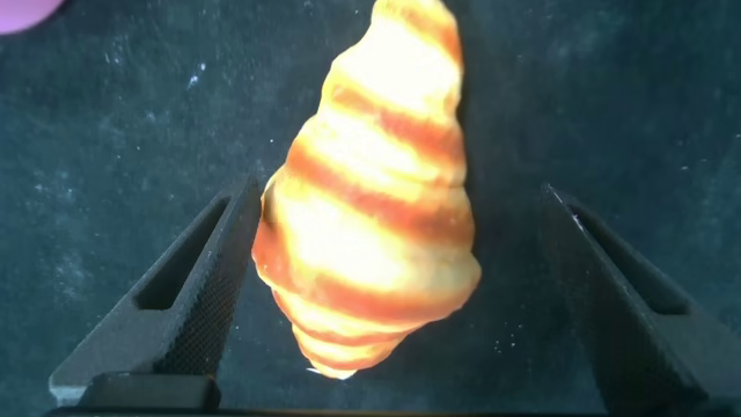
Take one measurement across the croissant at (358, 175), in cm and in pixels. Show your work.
True span: about 11.3 cm
Edges: (347, 50), (375, 364)
Span in pixels = sqrt((375 - 347)^2 + (364 - 50)^2) = 315 px
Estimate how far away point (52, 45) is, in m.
0.137
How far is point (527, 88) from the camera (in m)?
0.136
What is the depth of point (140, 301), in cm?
7.9
